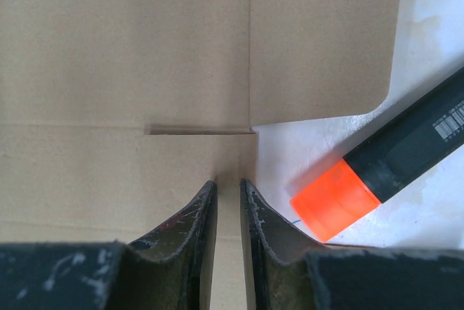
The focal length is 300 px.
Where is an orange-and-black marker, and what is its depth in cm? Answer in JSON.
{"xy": [456, 110], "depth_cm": 11.9}
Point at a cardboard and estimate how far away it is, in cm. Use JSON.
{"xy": [90, 60], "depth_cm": 14.5}
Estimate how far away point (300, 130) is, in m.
0.142
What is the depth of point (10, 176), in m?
0.170
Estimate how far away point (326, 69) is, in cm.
13.2
